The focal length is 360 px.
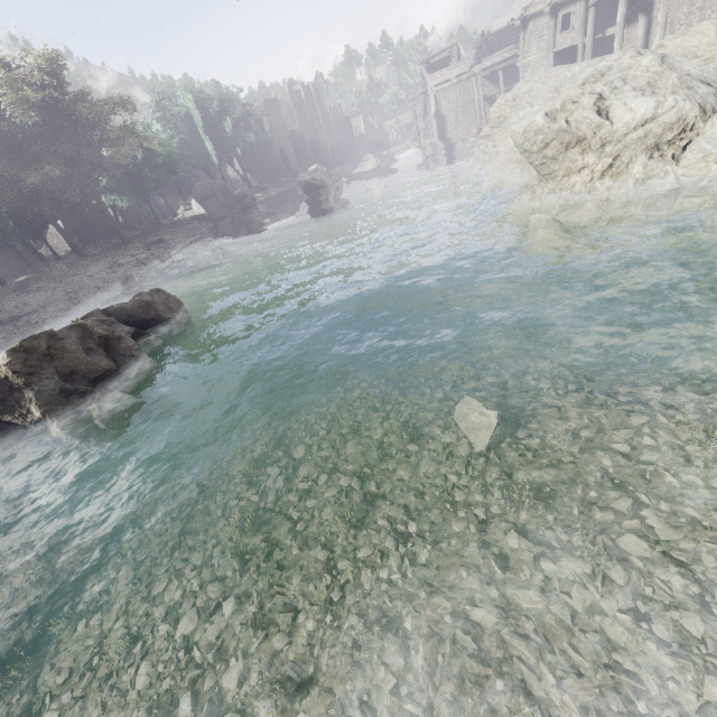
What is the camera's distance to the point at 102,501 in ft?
20.1

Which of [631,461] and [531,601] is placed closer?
[531,601]

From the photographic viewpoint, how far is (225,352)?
9906mm

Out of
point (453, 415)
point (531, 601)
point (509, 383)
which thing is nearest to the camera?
point (531, 601)

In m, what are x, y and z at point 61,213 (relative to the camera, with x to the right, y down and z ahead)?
(-21.29, -10.38, 25.66)

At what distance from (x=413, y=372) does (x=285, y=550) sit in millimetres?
3416

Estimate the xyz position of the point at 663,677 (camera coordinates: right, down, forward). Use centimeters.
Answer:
(201, 210, 236)

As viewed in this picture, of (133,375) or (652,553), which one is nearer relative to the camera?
(652,553)

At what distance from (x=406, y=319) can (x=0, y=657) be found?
8.00 meters

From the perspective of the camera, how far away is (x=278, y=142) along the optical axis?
54.2 metres

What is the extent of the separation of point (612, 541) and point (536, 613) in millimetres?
929

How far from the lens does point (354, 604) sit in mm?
3377

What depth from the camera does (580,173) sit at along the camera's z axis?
28.1 feet

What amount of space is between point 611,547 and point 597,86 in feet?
35.2

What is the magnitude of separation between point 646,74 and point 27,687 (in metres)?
16.3

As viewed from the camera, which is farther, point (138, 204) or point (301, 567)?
point (138, 204)

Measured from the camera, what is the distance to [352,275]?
12.2 m

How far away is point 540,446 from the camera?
4.19 metres

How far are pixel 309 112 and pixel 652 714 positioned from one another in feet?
251

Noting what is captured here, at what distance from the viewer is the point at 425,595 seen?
10.6 feet

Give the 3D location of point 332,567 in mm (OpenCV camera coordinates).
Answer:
(-275, 2179, 3738)

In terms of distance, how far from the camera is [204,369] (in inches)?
369

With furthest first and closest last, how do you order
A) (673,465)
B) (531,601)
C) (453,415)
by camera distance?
(453,415) → (673,465) → (531,601)
